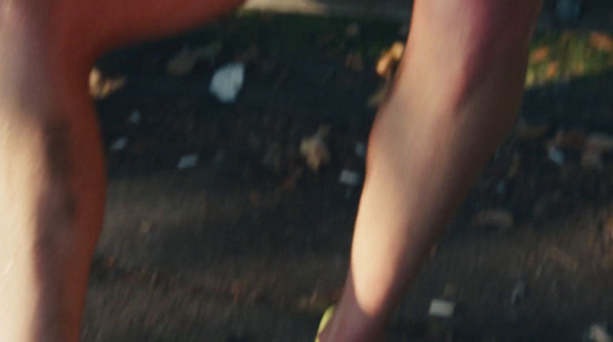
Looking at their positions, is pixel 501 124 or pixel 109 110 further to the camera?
pixel 109 110

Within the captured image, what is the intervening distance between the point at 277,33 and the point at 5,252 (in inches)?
54.5

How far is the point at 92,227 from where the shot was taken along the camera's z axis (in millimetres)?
1261

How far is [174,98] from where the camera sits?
2242 mm

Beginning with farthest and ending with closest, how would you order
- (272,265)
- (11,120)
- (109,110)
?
(109,110) > (272,265) > (11,120)

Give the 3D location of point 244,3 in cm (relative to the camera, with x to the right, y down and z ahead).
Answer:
(-13, -34, 169)

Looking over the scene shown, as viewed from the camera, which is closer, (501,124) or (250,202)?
(501,124)

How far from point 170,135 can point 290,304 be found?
2.09 feet

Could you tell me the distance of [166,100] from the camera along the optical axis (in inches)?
88.1

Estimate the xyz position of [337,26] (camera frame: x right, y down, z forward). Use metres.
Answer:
(0.09, -0.42, 2.43)

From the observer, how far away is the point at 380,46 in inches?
92.6

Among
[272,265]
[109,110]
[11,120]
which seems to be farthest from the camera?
[109,110]

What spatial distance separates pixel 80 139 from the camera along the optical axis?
4.10ft

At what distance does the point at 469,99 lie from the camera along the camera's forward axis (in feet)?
4.03

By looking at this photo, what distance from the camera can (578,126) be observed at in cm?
208

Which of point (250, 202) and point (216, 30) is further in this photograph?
point (216, 30)

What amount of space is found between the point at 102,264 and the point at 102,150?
0.54 meters

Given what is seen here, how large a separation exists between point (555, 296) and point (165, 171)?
0.96 meters

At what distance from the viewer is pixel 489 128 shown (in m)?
1.27

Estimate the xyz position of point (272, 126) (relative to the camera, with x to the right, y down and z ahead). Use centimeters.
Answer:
(-9, -11, 214)

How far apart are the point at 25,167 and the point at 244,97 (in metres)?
1.09

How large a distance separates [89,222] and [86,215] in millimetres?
15

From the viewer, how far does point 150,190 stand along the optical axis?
200cm
